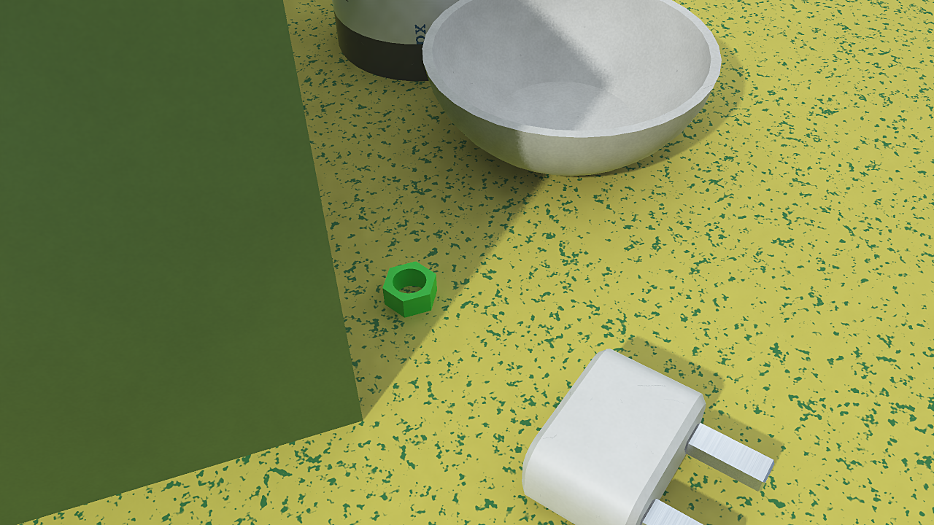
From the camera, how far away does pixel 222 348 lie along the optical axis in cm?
16.8

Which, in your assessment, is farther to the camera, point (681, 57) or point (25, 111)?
point (681, 57)

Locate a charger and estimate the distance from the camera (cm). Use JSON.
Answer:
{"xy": [627, 447], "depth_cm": 17.2}

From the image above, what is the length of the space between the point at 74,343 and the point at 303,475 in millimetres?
61

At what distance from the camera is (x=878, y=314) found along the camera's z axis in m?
0.22

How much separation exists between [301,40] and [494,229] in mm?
128

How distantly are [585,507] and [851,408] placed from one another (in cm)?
7.6

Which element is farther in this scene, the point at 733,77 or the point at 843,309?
the point at 733,77

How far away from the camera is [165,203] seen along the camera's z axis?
140 mm

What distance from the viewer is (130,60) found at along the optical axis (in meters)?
0.12

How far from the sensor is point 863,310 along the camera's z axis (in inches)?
8.74

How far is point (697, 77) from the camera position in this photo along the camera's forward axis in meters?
0.26

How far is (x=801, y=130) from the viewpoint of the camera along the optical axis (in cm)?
27.7

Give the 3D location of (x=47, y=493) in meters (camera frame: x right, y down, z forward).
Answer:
(-0.090, 0.049, 0.180)

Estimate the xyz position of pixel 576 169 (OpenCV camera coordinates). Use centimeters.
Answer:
(3.1, -2.6, 24.0)

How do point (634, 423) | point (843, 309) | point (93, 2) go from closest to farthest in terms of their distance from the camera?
point (93, 2) < point (634, 423) < point (843, 309)

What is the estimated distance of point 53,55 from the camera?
0.12 m
